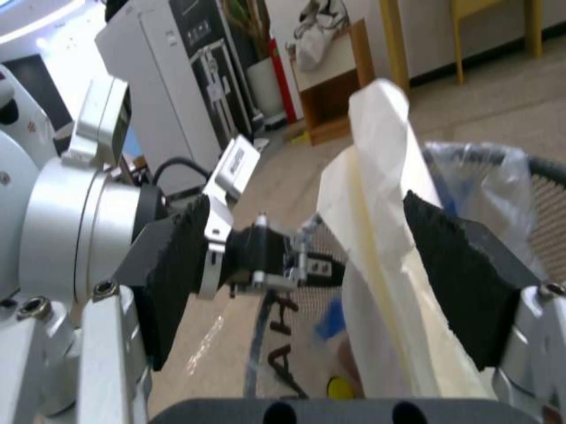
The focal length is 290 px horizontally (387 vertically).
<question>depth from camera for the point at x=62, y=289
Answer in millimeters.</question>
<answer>191 mm</answer>
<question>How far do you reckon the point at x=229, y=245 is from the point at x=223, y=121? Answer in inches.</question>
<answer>87.6 in</answer>
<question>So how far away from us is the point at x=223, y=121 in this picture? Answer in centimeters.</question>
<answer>228.5 cm</answer>
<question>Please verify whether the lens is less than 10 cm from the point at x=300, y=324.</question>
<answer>No</answer>
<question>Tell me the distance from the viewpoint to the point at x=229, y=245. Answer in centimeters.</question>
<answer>18.2 cm</answer>
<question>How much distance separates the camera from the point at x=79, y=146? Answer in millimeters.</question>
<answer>206 mm</answer>
